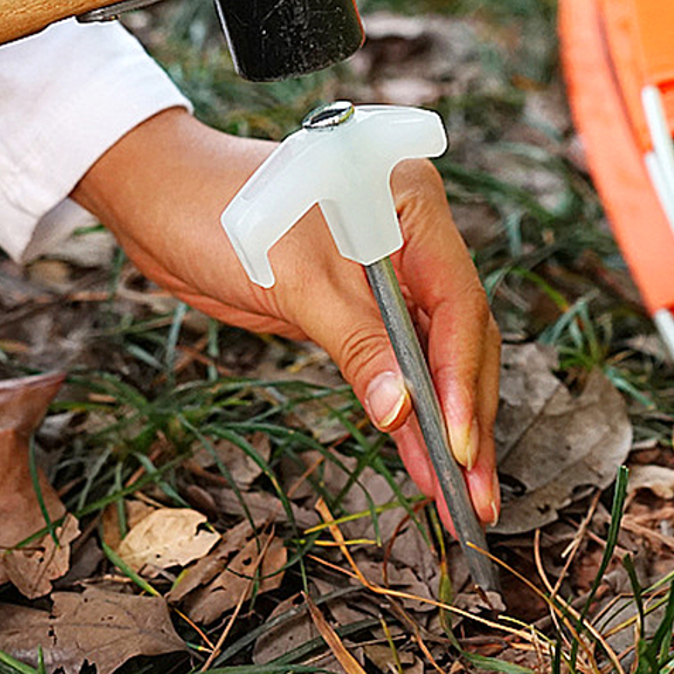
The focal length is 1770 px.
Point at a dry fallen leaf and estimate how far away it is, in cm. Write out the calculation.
Pixel: (553, 437)
Edge pixels: (540, 526), (554, 352)
Span in pixels = sqrt((554 - 540)^2 + (526 - 352)^2) = 175 px
True span ≈ 5.2 cm
Depth = focal length * true span / span in pixels = 1770 * 5.2 / 175 = 52.6 cm
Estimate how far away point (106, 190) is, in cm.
52.1
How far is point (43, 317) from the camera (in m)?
0.617
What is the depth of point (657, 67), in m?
0.554
